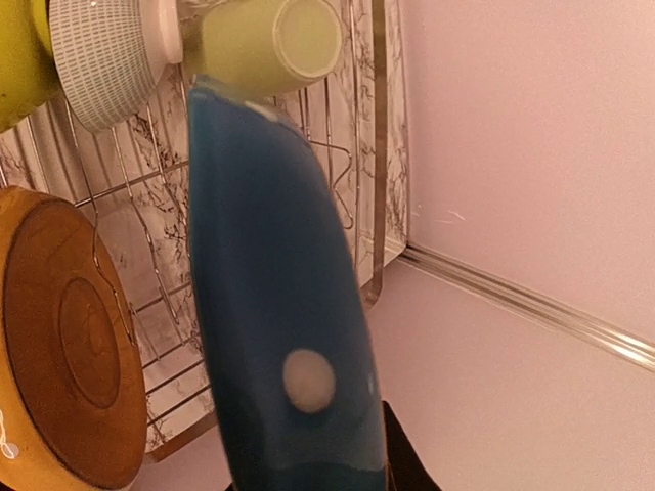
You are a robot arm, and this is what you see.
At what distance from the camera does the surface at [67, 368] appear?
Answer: Around 13.2 cm.
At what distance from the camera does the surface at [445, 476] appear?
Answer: Around 34.6 cm.
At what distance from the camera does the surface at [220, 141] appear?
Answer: Around 7.9 cm.
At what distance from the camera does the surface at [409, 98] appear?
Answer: Around 51.0 cm.
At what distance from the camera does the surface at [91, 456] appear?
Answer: Around 12.2 cm.
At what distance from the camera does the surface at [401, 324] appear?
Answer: Around 55.8 cm.
